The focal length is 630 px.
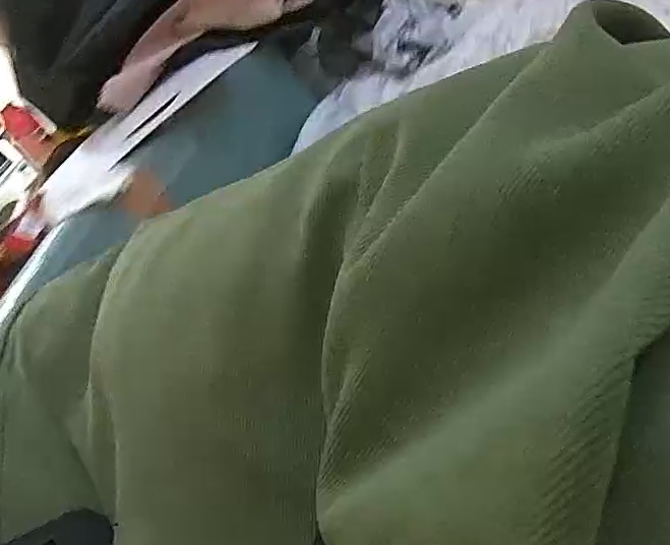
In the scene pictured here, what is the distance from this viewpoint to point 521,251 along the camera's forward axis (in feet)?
0.309

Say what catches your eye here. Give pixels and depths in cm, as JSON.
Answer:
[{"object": "pants", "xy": [440, 306], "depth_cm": 9.9}]

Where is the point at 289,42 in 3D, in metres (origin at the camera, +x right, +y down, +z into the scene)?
(-0.081, -0.376, 0.976)

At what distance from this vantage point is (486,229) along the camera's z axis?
98 millimetres

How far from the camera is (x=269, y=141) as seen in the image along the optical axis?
2.903 feet

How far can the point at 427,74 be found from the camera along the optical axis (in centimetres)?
87.2

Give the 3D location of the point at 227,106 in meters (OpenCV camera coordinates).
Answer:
(-0.147, -0.224, 0.816)

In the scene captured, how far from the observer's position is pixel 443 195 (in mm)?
106

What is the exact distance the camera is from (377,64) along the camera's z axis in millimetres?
970

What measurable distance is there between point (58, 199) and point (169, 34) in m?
0.316

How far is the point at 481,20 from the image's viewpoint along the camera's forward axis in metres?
0.940

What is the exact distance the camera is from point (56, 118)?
0.820 metres
